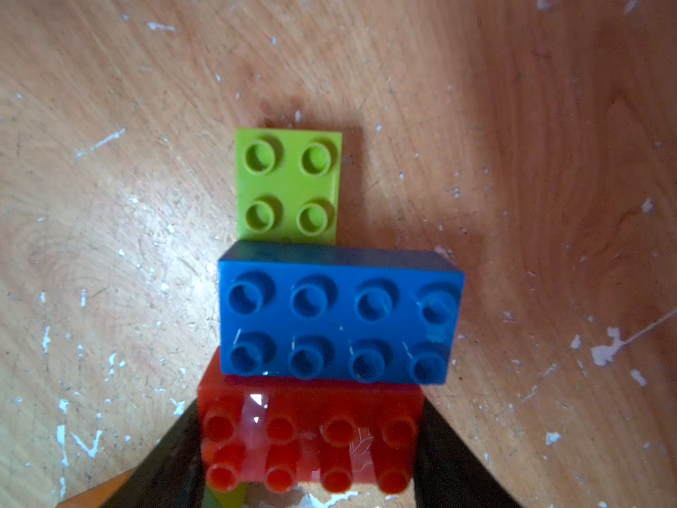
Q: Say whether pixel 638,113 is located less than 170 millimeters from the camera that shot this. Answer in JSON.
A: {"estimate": true}
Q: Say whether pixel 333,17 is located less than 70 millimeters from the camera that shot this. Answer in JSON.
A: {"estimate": false}
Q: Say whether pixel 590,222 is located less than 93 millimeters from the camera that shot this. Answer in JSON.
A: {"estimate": false}
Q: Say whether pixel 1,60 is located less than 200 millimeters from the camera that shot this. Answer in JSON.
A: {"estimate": true}
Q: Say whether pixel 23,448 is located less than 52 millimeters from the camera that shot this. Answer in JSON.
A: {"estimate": false}
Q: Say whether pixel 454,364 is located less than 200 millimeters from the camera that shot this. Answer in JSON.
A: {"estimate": true}
